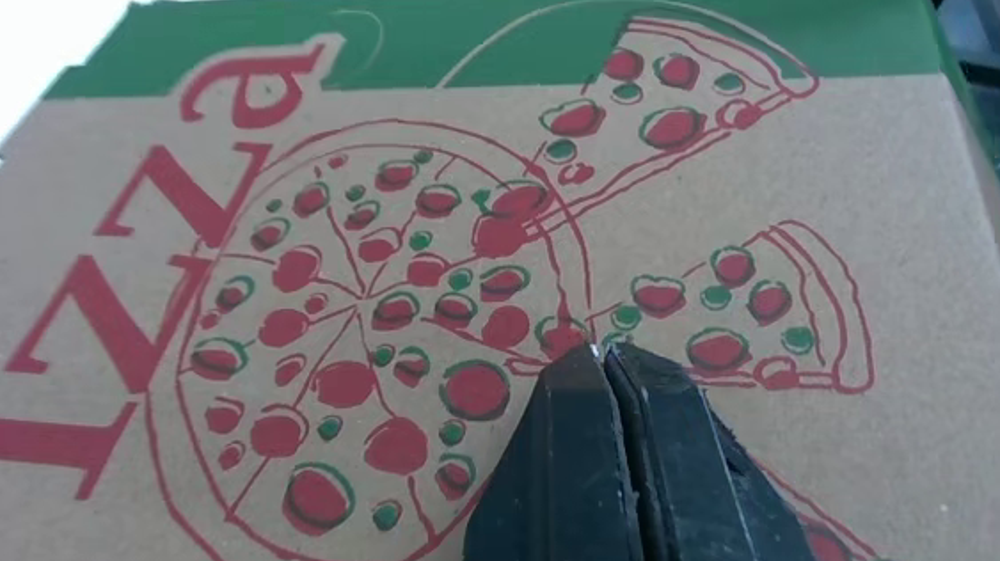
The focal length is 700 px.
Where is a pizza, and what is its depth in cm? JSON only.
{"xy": [766, 313], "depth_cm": 11.1}
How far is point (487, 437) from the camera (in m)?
0.106
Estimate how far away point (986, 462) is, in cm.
8.9
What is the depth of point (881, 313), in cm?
10.6
